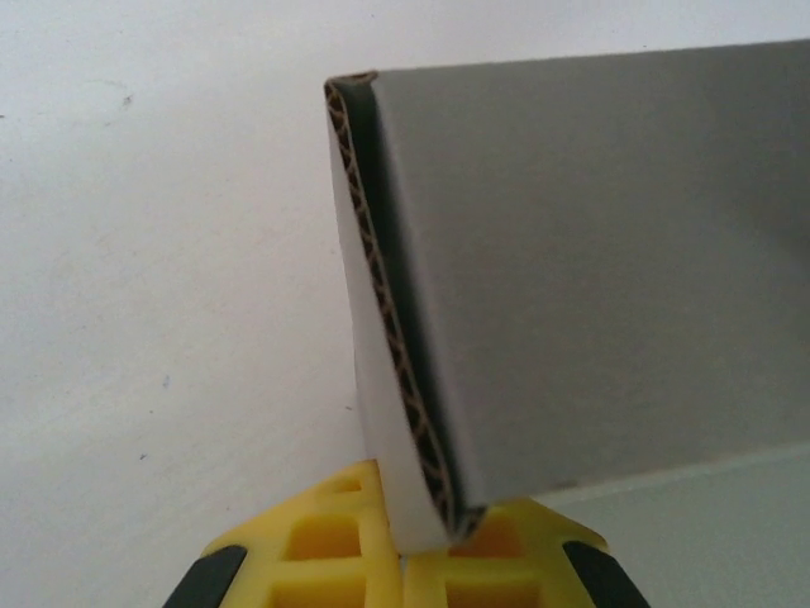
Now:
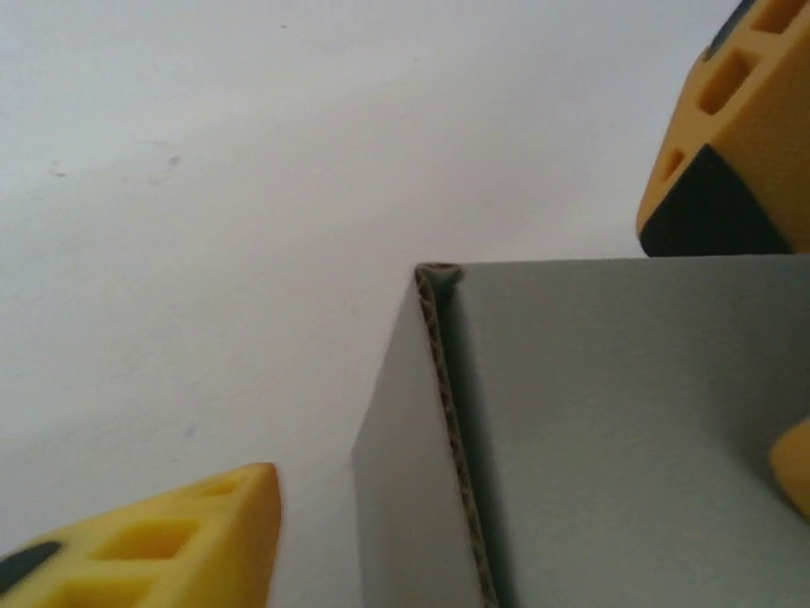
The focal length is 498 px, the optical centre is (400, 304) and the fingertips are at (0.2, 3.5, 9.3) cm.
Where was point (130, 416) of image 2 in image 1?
[97, 367]
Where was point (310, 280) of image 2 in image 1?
[281, 220]
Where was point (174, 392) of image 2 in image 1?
[144, 341]
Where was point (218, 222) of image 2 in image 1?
[179, 164]
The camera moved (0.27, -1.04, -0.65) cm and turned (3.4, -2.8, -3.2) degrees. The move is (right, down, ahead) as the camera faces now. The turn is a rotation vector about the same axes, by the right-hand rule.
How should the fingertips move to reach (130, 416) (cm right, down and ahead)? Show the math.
In image 1: (97, 367)
Lens distortion: small
Corrected for the turn = (97, 367) rotated by (-3.4, 2.8, 3.2) degrees = (123, 379)
Disparity in y = 379 - 416 = -37 px
Pixels from centre = 379 - 304 = 75 px
Depth = (focal length · move down - pixels from centre · move ahead) / disparity = (498 · (-1.04) - 75 · (-0.65)) / (-37) = (-517.92 - (-48.75)) / (-37) = -469.17 / (-37) = 12.7 cm
Right of the camera = (x - centre x) · depth / focal length = (130 - 400) · 12.7 / 498 = -6.9 cm
Down from the camera = (y - centre y) · depth / focal length = (416 - 304) · 12.7 / 498 = 2.9 cm
Offset = (right, down, depth) - fingertips = (-6.9, 2.9, 12.7) - (0.2, 3.5, 9.3) = (-7.1, -0.6, 3.4) cm
Would the fingertips close on that exact spot? no
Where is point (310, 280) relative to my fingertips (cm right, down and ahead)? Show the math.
In image 1: (281, 220)
Lens distortion: small
Corrected for the turn = (281, 220) rotated by (-3.4, 2.8, 3.2) degrees = (311, 245)
Disparity in y = 245 - 280 = -35 px
Pixels from centre = 245 - 304 = -59 px
Depth = (focal length · move down - pixels from centre · move ahead) / disparity = (498 · (-1.04) - (-59) · (-0.65)) / (-35) = (-517.92 - 38.35) / (-35) = -556.27 / (-35) = 15.9 cm
Right of the camera = (x - centre x) · depth / focal length = (310 - 400) · 15.9 / 498 = -2.9 cm
Down from the camera = (y - centre y) · depth / focal length = (280 - 304) · 15.9 / 498 = -0.8 cm
Offset = (right, down, depth) - fingertips = (-2.9, -0.8, 15.9) - (0.2, 3.5, 9.3) = (-3.1, -4.3, 6.6) cm
Would the fingertips close on that exact spot? no
